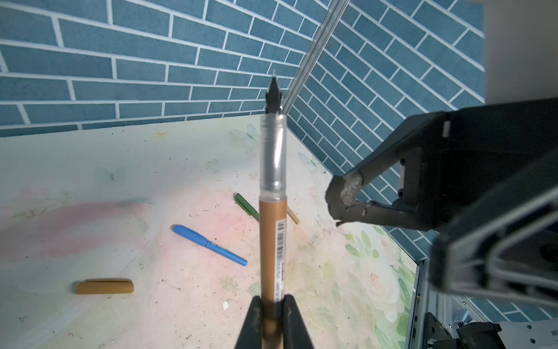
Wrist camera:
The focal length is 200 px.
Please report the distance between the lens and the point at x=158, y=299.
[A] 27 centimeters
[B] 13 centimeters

[A] 27 centimeters

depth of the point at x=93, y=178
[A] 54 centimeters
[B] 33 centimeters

[B] 33 centimeters

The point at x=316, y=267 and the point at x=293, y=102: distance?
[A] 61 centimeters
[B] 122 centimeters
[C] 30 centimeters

[A] 61 centimeters

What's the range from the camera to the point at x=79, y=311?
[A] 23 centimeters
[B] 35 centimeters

[A] 23 centimeters

